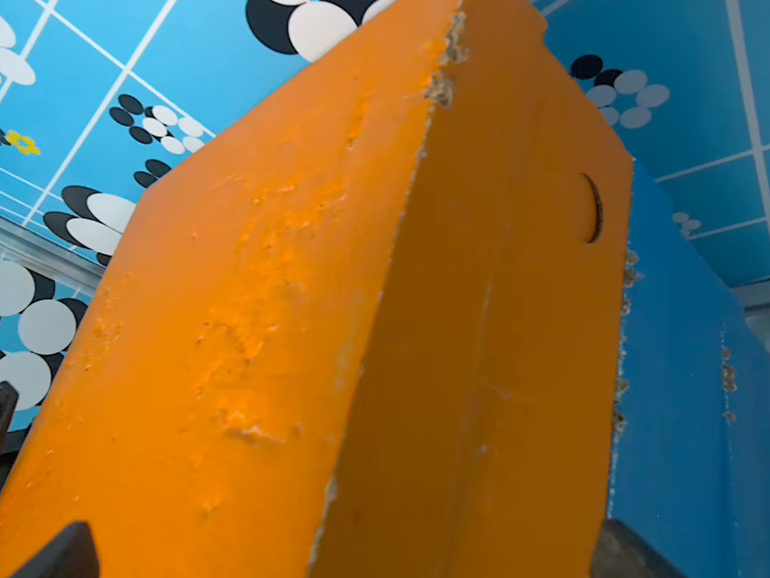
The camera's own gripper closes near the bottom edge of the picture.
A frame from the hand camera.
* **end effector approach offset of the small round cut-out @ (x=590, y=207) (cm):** 12
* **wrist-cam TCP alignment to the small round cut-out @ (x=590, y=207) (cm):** 10 right, then 1 up
